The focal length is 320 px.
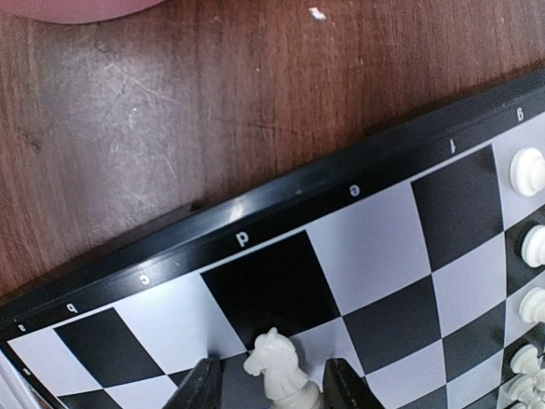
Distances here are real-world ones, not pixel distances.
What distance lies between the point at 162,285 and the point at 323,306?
47 mm

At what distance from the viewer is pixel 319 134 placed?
92 millimetres

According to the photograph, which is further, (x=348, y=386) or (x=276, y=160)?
(x=276, y=160)

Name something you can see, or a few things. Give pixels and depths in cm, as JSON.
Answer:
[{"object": "board", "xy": [374, 237], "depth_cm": 8.4}, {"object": "white knight", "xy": [281, 372], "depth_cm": 8.6}]

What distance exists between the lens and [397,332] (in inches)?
3.73

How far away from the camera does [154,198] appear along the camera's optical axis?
0.308 ft

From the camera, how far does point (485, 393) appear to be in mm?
114

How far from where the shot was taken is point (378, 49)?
86 millimetres

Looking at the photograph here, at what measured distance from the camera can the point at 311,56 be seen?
0.281 ft

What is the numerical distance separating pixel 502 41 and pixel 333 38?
69mm

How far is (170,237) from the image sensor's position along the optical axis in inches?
3.17

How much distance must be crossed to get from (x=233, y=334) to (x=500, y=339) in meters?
0.112

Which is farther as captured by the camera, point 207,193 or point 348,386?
point 207,193

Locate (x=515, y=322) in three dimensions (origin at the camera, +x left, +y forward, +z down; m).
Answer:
(-0.104, 0.101, 0.050)

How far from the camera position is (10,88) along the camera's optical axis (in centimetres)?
7.9

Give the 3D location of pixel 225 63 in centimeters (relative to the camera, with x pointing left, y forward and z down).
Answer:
(1.3, 8.4, -4.1)

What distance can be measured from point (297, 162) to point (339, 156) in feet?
0.060
